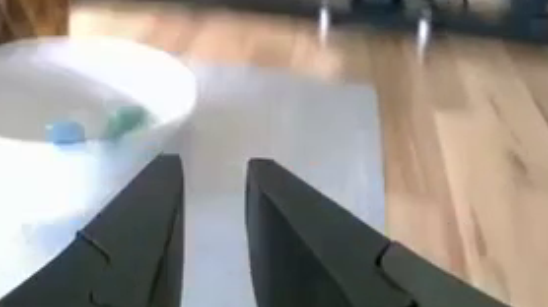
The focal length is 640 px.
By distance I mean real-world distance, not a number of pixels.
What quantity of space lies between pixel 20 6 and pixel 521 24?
55.5cm

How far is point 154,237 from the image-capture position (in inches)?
2.94

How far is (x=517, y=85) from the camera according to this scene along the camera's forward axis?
61.7 cm

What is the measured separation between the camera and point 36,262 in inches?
13.28

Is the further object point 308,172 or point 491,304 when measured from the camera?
point 308,172

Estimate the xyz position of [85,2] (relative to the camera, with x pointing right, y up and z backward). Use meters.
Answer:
(-0.241, 0.192, -0.778)

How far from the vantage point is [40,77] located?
0.429 m

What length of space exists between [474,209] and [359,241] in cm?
36.1

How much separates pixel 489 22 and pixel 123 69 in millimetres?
470

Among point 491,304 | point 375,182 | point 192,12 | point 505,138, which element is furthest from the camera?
point 192,12

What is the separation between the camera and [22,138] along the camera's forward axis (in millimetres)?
423

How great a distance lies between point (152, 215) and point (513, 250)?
1.128 ft

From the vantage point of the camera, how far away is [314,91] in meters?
0.553

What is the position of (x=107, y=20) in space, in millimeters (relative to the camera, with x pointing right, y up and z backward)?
(-195, 155, -717)

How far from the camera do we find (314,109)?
1.724 feet

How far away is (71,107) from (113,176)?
0.460ft

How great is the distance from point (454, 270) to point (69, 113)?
0.270 metres

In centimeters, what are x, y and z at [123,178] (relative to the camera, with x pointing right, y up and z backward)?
(-8.2, -1.3, -34.0)

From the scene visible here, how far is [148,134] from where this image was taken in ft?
1.083

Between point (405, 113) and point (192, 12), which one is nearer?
point (405, 113)

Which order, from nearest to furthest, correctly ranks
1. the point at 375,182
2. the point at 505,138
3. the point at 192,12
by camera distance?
the point at 375,182, the point at 505,138, the point at 192,12

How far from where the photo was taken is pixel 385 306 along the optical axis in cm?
6.5
